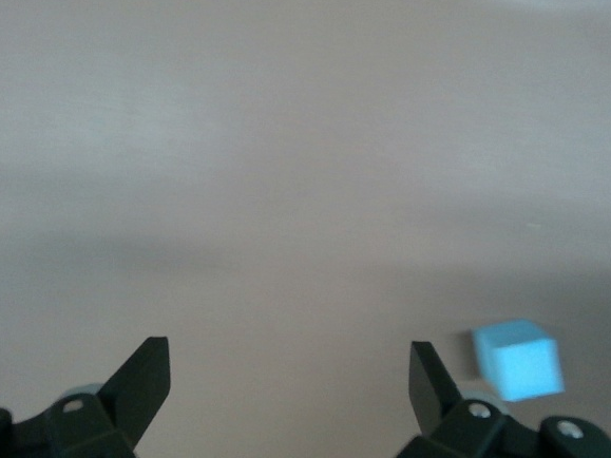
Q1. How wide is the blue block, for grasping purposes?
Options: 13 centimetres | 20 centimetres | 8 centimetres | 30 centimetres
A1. 8 centimetres

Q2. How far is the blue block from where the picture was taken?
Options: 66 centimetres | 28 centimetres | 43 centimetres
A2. 43 centimetres

